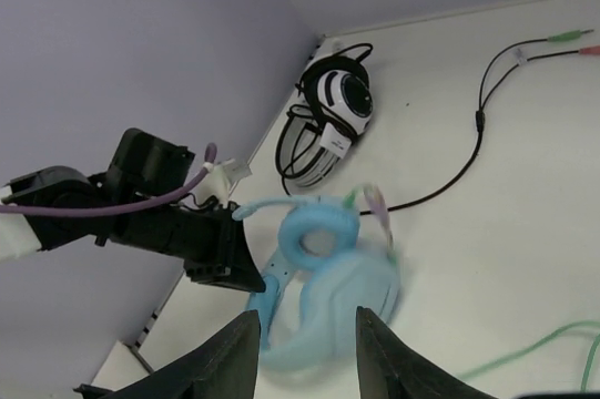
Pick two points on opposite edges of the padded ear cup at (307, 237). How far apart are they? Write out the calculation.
Real span ≈ 9.4 cm
Endpoints: (278, 237), (356, 237)
Span in pixels = 356 - 278 = 78 px
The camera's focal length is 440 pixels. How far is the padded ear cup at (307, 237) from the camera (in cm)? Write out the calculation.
Distance from the camera = focal length · real span / span in pixels = 440 · 9.4 / 78 = 53.0 cm
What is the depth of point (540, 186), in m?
0.446
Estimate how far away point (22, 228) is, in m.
0.380
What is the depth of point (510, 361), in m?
0.389
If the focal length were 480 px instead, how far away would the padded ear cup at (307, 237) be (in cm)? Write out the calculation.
Distance from the camera = focal length · real span / span in pixels = 480 · 9.4 / 78 = 57.8 cm
